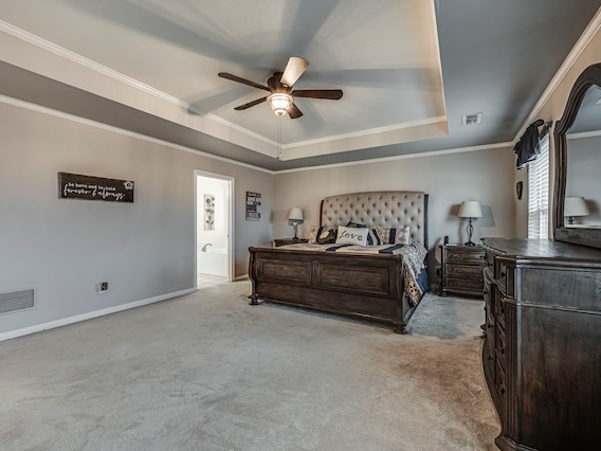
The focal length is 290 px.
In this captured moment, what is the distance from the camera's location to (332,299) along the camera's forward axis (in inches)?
139

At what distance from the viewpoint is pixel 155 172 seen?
14.3 feet

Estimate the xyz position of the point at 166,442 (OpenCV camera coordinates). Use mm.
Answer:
(-709, 1145, 1509)

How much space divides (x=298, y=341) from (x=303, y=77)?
108 inches

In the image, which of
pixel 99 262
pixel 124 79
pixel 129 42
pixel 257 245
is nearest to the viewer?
pixel 129 42

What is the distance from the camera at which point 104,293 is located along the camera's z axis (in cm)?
371

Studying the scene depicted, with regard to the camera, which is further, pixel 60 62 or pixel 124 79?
pixel 124 79

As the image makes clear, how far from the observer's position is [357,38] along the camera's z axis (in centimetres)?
244

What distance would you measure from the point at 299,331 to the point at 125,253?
2.70 m

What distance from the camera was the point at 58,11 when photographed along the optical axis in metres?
2.13

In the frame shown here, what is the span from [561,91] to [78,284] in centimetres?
541

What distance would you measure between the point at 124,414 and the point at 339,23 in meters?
3.10

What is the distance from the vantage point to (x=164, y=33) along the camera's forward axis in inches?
93.7

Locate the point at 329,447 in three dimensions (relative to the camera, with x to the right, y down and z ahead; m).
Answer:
(0.15, 1.14, 1.47)

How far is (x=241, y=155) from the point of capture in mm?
5269

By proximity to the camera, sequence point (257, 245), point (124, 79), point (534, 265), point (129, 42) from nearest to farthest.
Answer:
point (534, 265) → point (129, 42) → point (124, 79) → point (257, 245)

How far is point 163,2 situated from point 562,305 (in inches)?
118

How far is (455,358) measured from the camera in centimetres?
245

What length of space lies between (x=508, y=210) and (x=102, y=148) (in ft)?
19.7

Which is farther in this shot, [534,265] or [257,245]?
[257,245]

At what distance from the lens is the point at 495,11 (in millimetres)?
1776

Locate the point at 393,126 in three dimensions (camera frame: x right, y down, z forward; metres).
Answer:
(1.47, -1.57, 4.55)

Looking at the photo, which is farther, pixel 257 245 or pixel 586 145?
pixel 257 245
